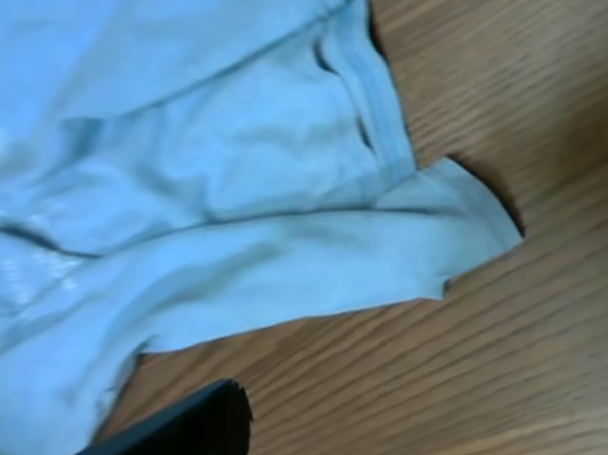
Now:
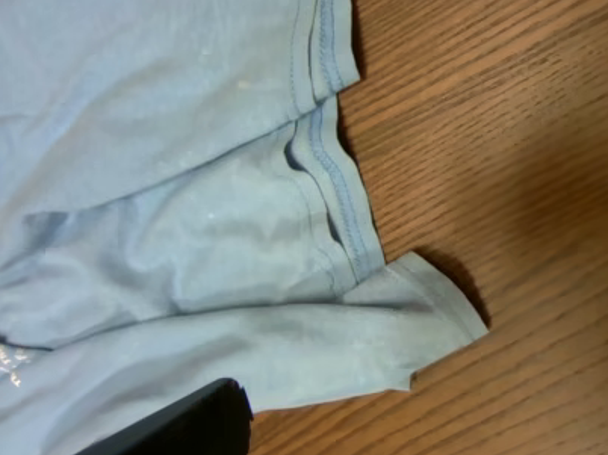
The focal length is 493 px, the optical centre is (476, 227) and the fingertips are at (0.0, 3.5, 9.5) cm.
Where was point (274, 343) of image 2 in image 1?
[307, 251]
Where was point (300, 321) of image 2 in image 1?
[333, 227]
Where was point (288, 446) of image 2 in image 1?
[325, 352]
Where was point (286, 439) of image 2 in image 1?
[323, 345]
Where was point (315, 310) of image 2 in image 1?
[347, 217]
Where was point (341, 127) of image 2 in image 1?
[371, 25]
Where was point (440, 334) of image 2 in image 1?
[473, 240]
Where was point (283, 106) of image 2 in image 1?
[311, 3]
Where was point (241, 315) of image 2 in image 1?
[274, 222]
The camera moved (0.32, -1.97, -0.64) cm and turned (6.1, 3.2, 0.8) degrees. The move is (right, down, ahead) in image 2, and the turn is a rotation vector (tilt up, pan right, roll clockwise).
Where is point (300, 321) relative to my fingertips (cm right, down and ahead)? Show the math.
Match in image 1: (333, 227)
Lens distortion: small
Corrected for the turn = (333, 227) rotated by (-6.1, -3.2, -0.8) degrees = (302, 282)
Disparity in y = 282 − 321 = -39 px
Pixels from centre = 282 − 227 = 55 px
Depth = (focal length × move down − pixels from centre × move ahead) / disparity = (493 × (-1.97) − 55 × (-0.64)) / (-39) = (-971.21 − (-35.2)) / (-39) = -936.01 / (-39) = 24.0 cm
Right of the camera = (x − centre x) × depth / focal length = (300 − 476) × 24.0 / 493 = -8.6 cm
Down from the camera = (y − centre y) × depth / focal length = (321 − 227) × 24.0 / 493 = 4.6 cm
Offset = (right, down, depth) − fingertips = (-8.6, 4.6, 24.0) − (0.0, 3.5, 9.5) = (-8.6, 1.1, 14.5) cm
Is that point where the fingertips would close? no
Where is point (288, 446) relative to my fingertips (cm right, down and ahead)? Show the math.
Match in image 1: (325, 352)
Lens distortion: small
Corrected for the turn = (325, 352) rotated by (-6.1, -3.2, -0.8) degrees = (291, 415)
Disparity in y = 415 − 446 = -31 px
Pixels from centre = 415 − 227 = 188 px
Depth = (focal length × move down − pixels from centre × move ahead) / disparity = (493 × (-1.97) − 188 × (-0.64)) / (-31) = (-971.21 − (-120.32)) / (-31) = -850.89 / (-31) = 27.4 cm
Right of the camera ≈ -10.6 cm
Down from the camera ≈ 12.4 cm
Offset = (right, down, depth) − fingertips = (-10.6, 12.4, 27.4) − (0.0, 3.5, 9.5) = (-10.6, 8.9, 17.9) cm
Is that point where the fingertips would close? no
